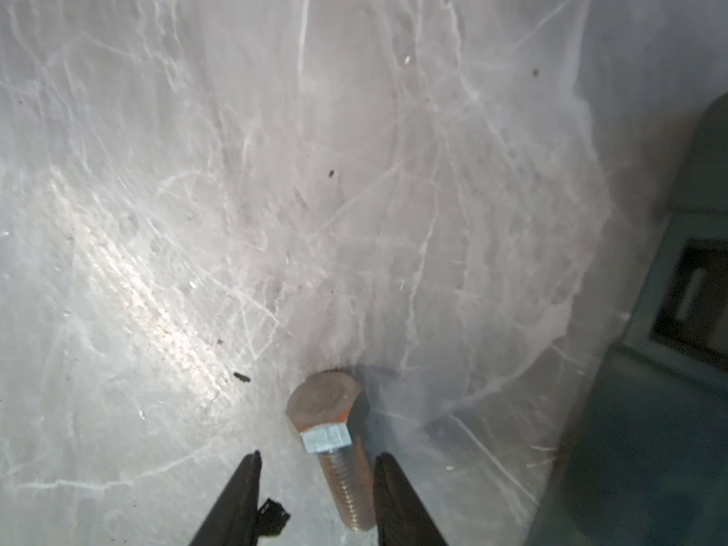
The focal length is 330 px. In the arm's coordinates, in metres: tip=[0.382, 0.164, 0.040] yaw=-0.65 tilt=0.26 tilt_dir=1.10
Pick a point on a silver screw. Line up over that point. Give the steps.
Silver screw: pixel (326, 410)
Where the gripper would land: (314, 464)
Gap right in the picture ≈ 0.003 m
Gap up in the picture ≈ 0.014 m
Picture right, in the arm's axes = (cos(yaw), sin(yaw)) = (cos(-0.65), sin(-0.65)) = (0.796, -0.605)
Picture up, in the arm's axes = (-sin(yaw), cos(yaw)) = (0.605, 0.796)
Move = gap right × picture right + gap up × picture up = 0.003 × (0.796, -0.605) + 0.014 × (0.605, 0.796) = (0.011, 0.009) m
Goal = tip + move = (0.382, 0.164) + (0.011, 0.009) = (0.393, 0.173) m
Length of the move = √(0.011² + 0.009²) = 0.014 m
Lined up already (within 0.02 m)? 0.014 < 0.02, so yes
